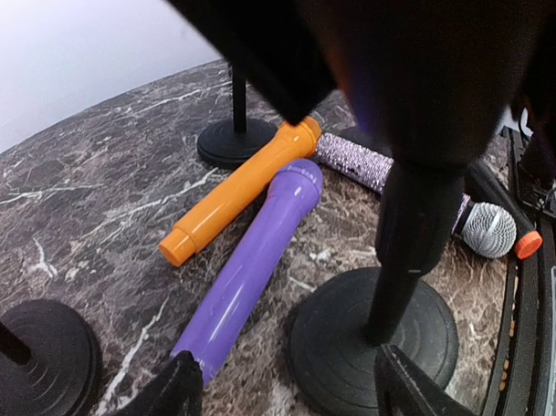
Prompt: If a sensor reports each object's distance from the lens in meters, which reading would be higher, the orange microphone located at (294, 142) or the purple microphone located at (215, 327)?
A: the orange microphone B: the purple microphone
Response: A

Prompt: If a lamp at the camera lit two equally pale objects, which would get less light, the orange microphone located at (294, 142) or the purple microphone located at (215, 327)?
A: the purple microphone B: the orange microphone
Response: B

